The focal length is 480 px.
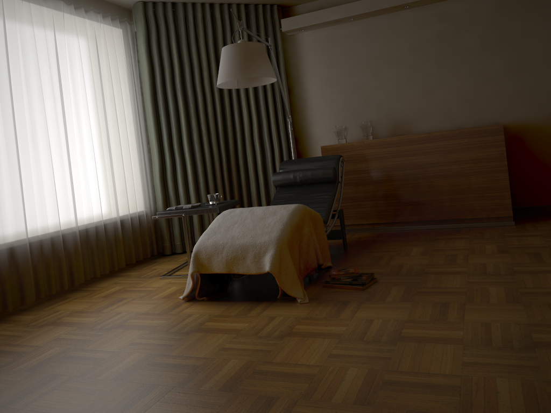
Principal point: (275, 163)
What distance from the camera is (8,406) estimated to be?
1.86 m

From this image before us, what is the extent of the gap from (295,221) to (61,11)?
2.54m

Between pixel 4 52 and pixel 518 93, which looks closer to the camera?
pixel 4 52

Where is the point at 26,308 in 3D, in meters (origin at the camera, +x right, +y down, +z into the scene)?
(-1.73, 1.01, 3.30)

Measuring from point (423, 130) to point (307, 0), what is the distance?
6.10 ft

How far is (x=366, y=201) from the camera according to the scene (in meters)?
4.65

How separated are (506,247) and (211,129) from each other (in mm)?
2856

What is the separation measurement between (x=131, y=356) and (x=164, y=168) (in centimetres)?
265

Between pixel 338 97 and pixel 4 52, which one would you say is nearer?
pixel 4 52

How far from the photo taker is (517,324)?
2.07 meters

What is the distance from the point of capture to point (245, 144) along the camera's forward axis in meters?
5.01

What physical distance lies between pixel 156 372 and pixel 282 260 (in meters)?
0.98

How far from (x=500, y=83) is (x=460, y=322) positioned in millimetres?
3083

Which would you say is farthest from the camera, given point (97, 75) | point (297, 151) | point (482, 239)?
point (297, 151)

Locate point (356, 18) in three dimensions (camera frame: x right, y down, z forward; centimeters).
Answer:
(84, -150, 492)

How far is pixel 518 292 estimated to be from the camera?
2.46m

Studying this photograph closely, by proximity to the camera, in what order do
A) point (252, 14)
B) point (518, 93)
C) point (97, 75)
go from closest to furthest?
point (97, 75)
point (518, 93)
point (252, 14)

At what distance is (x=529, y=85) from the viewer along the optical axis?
443 cm

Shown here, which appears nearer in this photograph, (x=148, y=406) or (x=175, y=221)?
(x=148, y=406)

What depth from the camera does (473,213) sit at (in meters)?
4.28

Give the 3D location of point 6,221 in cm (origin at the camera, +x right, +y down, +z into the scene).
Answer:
(-182, 39, 322)

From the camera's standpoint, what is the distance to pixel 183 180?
4665 millimetres

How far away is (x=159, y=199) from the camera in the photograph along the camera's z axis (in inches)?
182
